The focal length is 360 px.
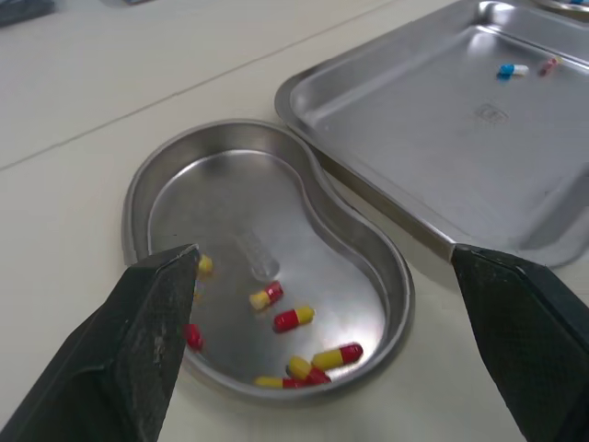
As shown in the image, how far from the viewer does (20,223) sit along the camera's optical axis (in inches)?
7.68

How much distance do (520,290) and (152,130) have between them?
244mm

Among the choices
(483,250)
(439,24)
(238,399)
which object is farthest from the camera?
(439,24)

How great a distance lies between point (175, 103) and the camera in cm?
27.3

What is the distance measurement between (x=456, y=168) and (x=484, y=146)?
1.43 inches

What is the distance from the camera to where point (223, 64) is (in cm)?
31.2

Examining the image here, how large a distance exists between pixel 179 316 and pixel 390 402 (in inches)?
3.94

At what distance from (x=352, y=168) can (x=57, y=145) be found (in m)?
0.195

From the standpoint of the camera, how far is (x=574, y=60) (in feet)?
1.097

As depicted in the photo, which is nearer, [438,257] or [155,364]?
[155,364]

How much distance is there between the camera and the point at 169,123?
0.257 m

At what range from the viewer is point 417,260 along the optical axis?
185mm

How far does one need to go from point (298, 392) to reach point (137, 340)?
0.090 m

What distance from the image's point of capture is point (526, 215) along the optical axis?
0.691 feet

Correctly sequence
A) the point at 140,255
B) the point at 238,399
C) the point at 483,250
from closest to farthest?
the point at 483,250 < the point at 238,399 < the point at 140,255

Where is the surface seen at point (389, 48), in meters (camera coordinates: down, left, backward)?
(-0.151, -0.082, -0.311)

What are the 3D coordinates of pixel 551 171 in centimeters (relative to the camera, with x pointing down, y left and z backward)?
(-3.4, -17.0, -23.6)

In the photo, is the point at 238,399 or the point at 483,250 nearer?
the point at 483,250

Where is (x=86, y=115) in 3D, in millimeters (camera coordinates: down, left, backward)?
(-79, 152, -262)

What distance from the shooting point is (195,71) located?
0.999 feet

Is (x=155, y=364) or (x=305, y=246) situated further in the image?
(x=305, y=246)

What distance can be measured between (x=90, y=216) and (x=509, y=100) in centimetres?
31.6

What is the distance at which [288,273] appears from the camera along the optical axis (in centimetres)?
17.7
